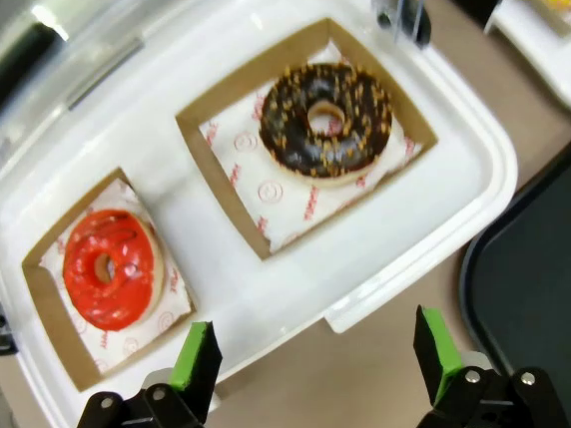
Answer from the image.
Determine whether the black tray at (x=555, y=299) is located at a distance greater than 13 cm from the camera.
yes
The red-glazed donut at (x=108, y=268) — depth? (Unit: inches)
10.3 in
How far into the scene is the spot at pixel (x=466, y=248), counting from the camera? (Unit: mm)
242 mm
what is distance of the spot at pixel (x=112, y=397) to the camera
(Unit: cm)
8.7 cm
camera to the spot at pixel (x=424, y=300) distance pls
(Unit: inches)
9.6 in
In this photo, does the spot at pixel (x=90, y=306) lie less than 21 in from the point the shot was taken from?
yes
